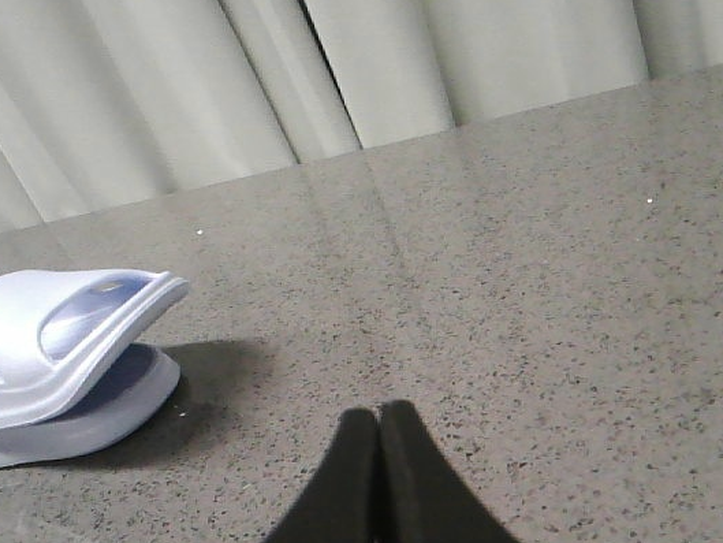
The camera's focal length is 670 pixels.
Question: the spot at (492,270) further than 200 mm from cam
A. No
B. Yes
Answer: B.

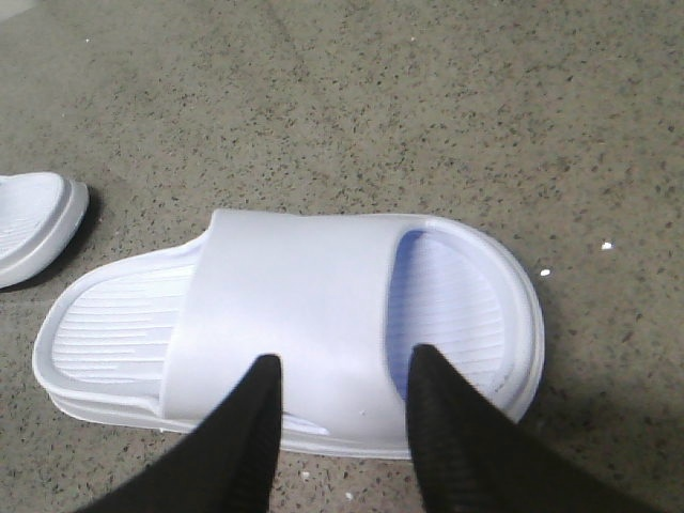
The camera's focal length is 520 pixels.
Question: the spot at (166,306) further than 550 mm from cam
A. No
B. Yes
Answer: A.

